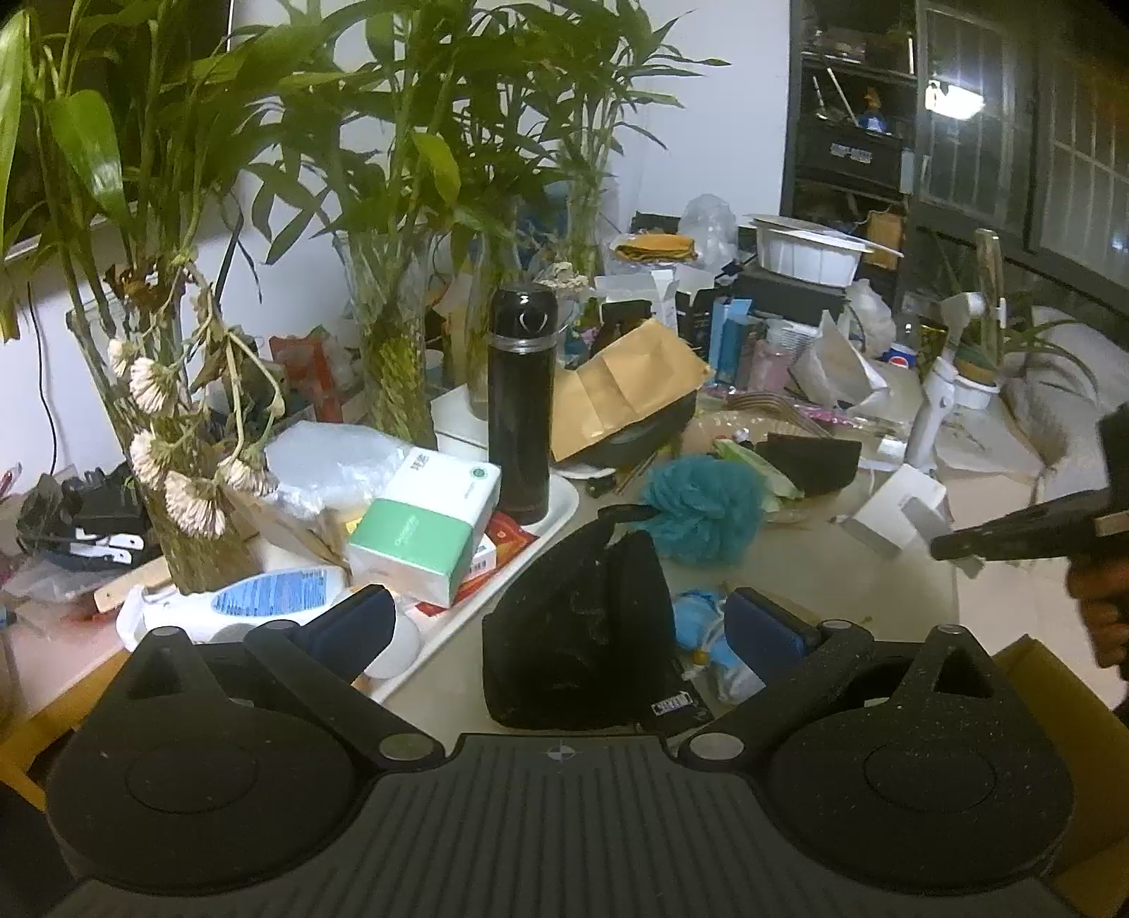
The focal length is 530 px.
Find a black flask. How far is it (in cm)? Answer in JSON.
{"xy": [523, 313], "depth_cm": 44.2}
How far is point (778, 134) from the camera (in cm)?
114.7
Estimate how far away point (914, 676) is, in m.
0.066
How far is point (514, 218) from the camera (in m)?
0.640
